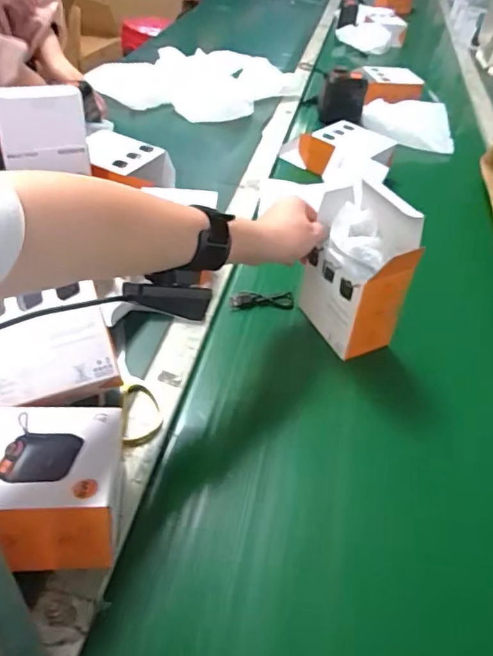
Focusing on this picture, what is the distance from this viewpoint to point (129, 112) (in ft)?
3.30

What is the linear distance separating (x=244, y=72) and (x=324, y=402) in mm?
885

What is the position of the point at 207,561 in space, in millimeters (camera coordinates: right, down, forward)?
(-41, 248, 544)

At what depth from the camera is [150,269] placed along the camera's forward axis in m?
0.38

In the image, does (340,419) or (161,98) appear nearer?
(340,419)

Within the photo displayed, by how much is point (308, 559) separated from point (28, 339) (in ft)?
1.20

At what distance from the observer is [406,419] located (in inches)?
22.35

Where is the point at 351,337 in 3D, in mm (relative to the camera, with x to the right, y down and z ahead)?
(112, 10, 547)

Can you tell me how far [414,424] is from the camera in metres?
0.57

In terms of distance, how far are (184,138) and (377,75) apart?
504mm

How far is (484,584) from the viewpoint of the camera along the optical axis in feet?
1.66

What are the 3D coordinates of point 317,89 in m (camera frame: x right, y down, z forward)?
(0.150, -0.505, 1.086)

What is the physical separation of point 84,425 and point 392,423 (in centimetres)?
34.0

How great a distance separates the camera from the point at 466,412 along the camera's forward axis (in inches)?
21.99

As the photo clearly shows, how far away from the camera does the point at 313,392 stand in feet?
1.90

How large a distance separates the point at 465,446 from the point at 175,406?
1.031 ft

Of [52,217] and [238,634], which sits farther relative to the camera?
[238,634]

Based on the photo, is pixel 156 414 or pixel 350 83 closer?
pixel 156 414

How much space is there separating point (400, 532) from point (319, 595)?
0.11 meters

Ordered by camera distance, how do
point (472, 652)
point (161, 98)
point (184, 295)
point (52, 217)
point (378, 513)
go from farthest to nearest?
point (161, 98) > point (378, 513) > point (472, 652) > point (184, 295) > point (52, 217)

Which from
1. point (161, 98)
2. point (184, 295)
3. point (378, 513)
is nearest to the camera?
point (184, 295)

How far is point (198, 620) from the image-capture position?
1.681ft

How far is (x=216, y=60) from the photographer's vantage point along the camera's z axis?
47.39 inches
